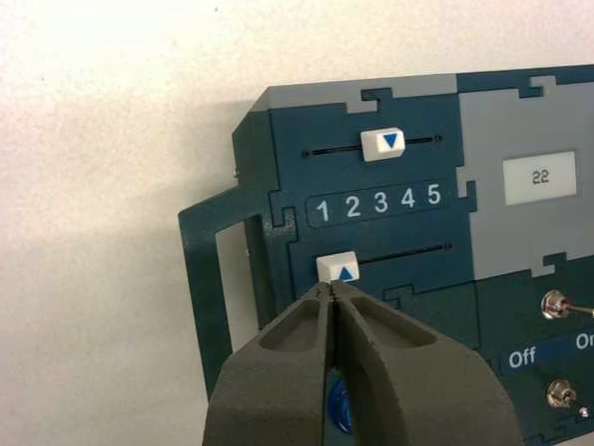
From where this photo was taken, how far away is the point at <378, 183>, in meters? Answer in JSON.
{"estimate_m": 0.212}
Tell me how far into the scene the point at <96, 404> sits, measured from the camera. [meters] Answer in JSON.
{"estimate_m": 0.278}
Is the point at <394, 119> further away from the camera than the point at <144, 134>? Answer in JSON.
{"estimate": false}
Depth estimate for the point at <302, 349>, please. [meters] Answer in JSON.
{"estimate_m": 0.088}
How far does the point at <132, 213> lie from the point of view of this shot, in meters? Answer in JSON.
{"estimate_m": 0.276}
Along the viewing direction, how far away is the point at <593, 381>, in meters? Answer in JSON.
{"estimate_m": 0.255}
